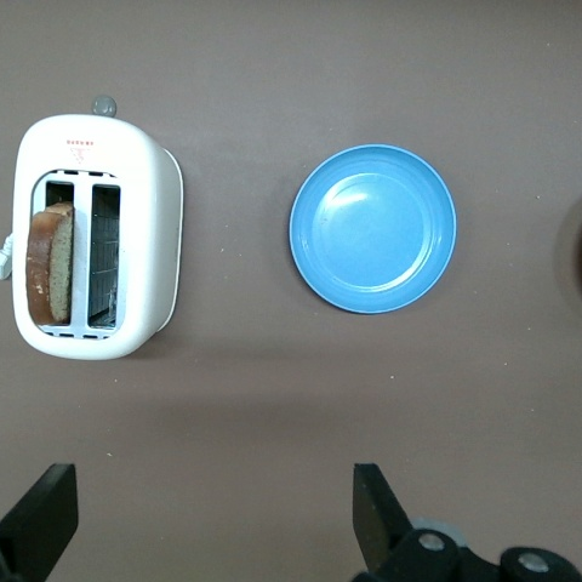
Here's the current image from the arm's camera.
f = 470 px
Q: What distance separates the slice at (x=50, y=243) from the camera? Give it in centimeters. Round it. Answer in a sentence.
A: The estimated depth of the slice at (x=50, y=243) from the camera is 38 cm.
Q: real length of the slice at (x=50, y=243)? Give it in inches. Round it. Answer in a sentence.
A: A ruler laid along the slice at (x=50, y=243) would read about 4 in.
